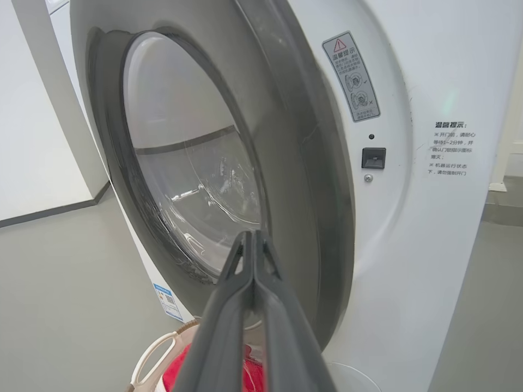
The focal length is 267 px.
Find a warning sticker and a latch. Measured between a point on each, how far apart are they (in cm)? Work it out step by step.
Warning sticker: pixel (351, 75), depth ≈ 24.0 cm
Latch: pixel (372, 157), depth ≈ 25.9 cm
Offset across the image ≈ 7.7 cm
Depth offset = 25.9 − 24.0 = 1.9 cm
Total distance = √(offset across the image² + depth offset²) = √(7.7² + 1.9²) = 7.9 cm
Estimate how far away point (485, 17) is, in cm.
17.0
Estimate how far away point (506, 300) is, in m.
0.541
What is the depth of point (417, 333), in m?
0.291
